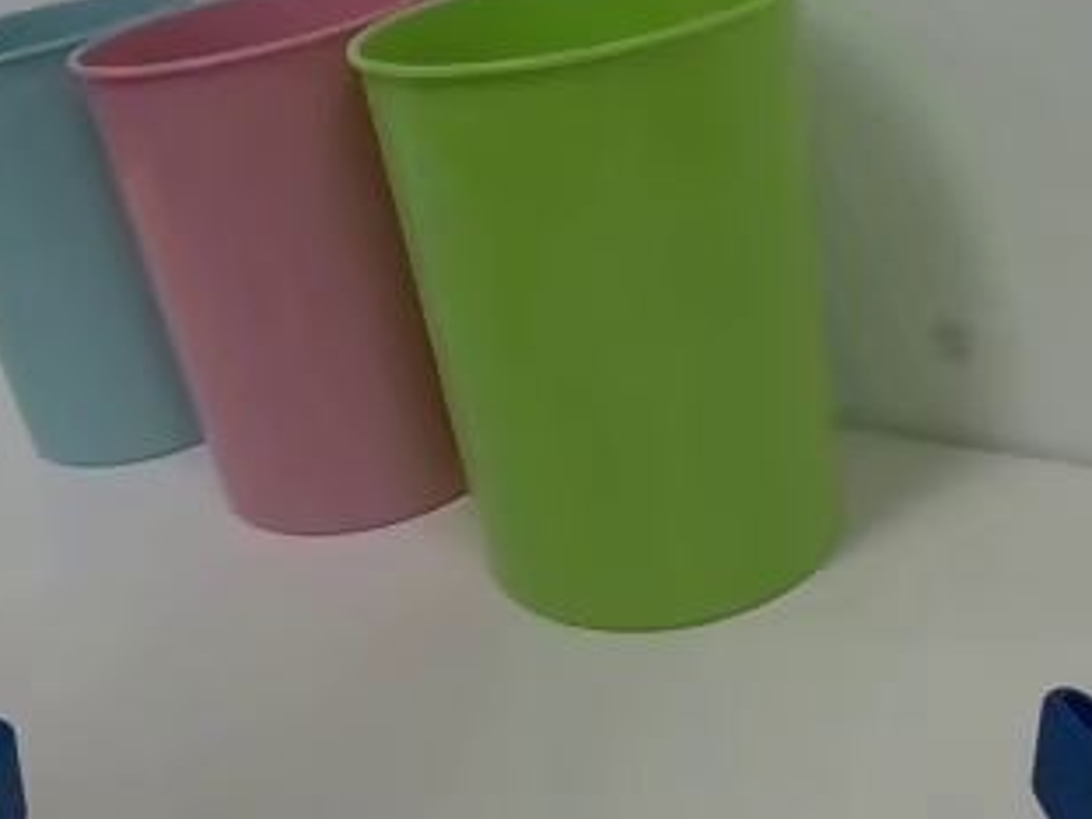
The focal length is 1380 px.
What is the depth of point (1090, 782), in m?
0.13
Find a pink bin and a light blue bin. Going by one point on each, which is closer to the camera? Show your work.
Pink bin: pixel (253, 180), depth ~ 54.8 cm
Light blue bin: pixel (8, 148), depth ~ 65.3 cm
Depths: 54.8 < 65.3
Answer: pink bin
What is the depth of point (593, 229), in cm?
44.7
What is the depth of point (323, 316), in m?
0.58
